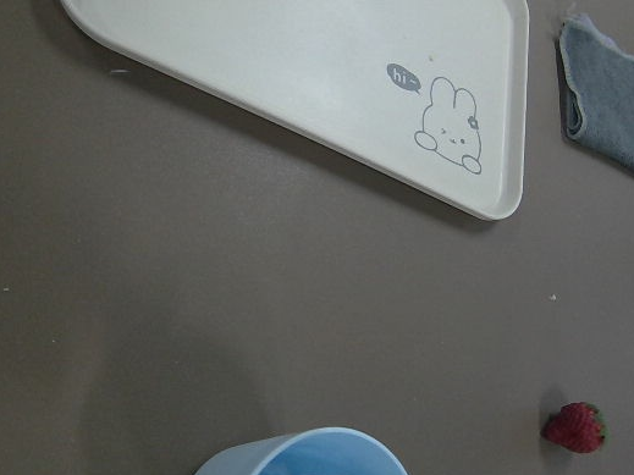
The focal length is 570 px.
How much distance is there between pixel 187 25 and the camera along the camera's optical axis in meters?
0.303

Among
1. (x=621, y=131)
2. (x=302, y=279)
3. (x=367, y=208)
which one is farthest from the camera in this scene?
(x=621, y=131)

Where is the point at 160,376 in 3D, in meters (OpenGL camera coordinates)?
(-0.069, -0.062, -0.254)

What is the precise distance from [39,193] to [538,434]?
0.320 meters

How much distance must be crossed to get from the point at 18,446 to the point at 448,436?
21.9 cm

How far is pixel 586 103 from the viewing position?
18.21 inches

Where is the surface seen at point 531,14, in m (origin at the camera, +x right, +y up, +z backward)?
(0.182, 0.189, -0.475)

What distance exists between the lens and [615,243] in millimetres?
456

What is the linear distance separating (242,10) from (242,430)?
0.738ft

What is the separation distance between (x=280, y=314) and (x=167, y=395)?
6.7 centimetres

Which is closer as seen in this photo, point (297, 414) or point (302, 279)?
point (297, 414)

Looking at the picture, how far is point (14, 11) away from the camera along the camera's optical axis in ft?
0.860

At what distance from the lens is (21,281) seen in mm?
237

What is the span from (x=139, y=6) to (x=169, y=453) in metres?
0.215

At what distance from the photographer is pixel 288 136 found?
32.0 cm

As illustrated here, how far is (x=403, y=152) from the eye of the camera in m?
0.358

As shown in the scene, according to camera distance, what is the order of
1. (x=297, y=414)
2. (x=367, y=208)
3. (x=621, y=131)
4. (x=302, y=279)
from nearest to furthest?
(x=297, y=414) → (x=302, y=279) → (x=367, y=208) → (x=621, y=131)

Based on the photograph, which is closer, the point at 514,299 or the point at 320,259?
the point at 320,259

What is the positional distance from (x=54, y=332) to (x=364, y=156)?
185mm

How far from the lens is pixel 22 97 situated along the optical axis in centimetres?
25.5

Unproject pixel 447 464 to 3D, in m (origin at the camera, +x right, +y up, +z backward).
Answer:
(0.075, -0.130, -0.319)

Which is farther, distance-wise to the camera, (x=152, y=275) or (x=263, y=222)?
(x=263, y=222)

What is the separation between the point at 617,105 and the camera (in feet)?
1.612
